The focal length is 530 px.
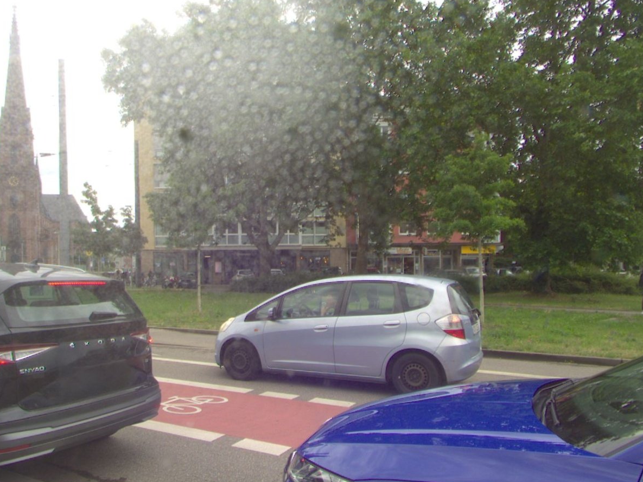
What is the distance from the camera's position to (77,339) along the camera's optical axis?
3.50m

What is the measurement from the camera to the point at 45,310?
3372mm

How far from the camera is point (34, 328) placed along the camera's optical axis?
3186 millimetres

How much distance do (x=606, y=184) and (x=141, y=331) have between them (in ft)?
89.3

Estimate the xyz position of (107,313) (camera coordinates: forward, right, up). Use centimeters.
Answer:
(378, -159, -52)

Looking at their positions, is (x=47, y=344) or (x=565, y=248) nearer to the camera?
(x=47, y=344)

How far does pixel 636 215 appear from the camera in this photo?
2489cm

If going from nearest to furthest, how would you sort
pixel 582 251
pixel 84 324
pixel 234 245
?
pixel 84 324 → pixel 582 251 → pixel 234 245

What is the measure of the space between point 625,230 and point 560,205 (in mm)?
3301

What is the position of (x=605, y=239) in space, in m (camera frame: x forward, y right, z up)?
(23.80, 11.50, 0.02)

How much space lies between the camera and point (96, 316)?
367cm

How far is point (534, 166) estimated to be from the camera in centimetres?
2760

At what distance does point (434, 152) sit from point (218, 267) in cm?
3077

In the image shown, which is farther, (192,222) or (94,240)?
(94,240)

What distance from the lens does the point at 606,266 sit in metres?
26.7

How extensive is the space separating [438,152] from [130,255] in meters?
21.8

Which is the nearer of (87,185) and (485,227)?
(485,227)

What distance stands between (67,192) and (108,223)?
5.42 meters

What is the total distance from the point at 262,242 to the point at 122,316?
3309 centimetres

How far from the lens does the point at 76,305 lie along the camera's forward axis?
434 cm

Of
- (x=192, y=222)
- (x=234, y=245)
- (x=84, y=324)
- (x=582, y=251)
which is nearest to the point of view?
(x=84, y=324)

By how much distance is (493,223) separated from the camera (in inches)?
530

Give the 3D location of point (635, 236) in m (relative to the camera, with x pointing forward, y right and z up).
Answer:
(23.69, 12.55, 0.13)
